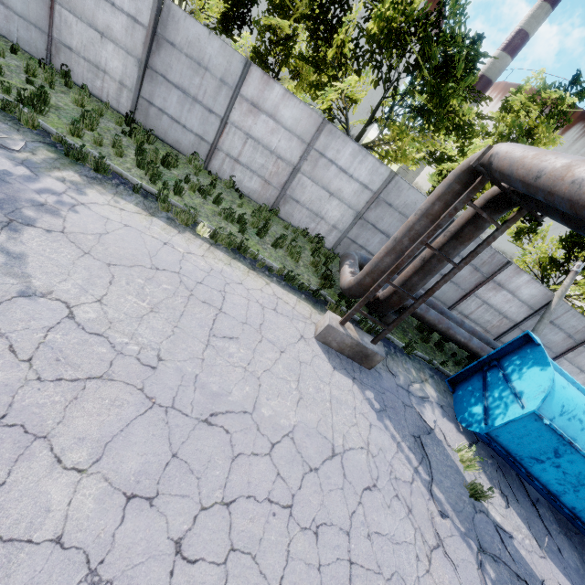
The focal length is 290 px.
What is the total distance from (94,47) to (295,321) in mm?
10764

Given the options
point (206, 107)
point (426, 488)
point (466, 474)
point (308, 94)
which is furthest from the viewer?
point (308, 94)

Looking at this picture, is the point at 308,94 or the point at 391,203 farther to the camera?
the point at 308,94

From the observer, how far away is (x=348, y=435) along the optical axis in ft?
18.7

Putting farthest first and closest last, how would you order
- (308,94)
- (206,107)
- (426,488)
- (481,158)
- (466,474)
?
1. (308,94)
2. (206,107)
3. (466,474)
4. (426,488)
5. (481,158)

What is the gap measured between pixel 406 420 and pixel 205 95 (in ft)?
37.5

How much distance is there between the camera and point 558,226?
223ft

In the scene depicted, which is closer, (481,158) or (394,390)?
(481,158)

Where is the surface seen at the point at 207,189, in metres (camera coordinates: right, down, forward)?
(-2.72, -3.30, 9.40)

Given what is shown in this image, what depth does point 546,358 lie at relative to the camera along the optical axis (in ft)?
23.2

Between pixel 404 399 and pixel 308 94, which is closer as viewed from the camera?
pixel 404 399

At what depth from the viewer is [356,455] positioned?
5.45m

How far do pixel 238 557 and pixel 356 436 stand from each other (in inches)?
119

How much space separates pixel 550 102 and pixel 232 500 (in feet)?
63.7

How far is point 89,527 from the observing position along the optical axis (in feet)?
9.71

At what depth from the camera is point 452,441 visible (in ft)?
24.1

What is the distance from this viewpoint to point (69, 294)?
4.59 meters

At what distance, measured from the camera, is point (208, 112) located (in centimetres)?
994

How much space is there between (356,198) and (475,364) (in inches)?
267

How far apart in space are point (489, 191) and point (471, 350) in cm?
629

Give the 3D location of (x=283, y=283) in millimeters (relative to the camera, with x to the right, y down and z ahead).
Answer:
(-247, -247, 8320)

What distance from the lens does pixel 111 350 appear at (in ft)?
14.2

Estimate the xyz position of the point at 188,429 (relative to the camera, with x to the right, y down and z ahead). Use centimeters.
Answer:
(-147, 194, 415)
